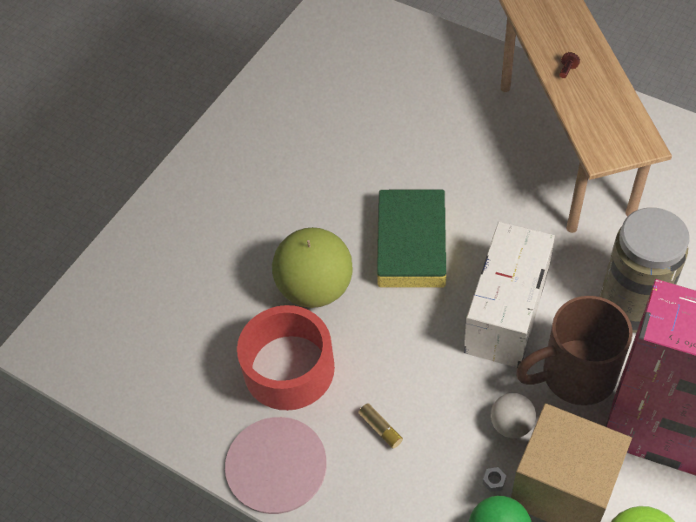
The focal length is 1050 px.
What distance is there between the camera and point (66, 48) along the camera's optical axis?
7.281 feet

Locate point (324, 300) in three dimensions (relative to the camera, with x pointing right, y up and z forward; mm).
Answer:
(-24, -40, 1068)

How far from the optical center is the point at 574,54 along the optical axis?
3.562ft

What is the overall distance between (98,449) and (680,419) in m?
1.069

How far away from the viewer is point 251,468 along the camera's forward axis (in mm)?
1007

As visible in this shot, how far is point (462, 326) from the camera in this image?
1.085 meters

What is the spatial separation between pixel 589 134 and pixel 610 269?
5.45 inches

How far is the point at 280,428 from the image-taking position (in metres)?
1.028

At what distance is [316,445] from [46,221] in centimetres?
112.1

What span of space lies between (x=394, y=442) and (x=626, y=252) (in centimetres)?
28.3

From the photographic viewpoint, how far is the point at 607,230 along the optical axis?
1.140 m

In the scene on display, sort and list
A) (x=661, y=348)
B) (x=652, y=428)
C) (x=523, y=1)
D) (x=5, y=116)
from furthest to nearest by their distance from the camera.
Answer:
(x=5, y=116)
(x=523, y=1)
(x=652, y=428)
(x=661, y=348)

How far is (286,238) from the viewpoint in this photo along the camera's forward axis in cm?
107.7

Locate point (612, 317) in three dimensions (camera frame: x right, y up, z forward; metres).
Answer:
(0.254, -0.055, 1.004)

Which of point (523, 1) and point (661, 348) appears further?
point (523, 1)

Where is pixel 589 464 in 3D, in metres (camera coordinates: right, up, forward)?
(0.209, -0.176, 0.906)

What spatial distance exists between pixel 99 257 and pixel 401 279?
0.337 metres

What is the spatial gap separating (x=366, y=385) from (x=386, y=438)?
66 mm

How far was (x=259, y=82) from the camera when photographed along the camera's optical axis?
4.235 ft

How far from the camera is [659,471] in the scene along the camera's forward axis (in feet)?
3.237

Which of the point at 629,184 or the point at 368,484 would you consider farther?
the point at 629,184

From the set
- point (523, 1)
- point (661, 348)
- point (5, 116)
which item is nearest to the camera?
point (661, 348)

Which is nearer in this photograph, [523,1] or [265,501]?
[265,501]
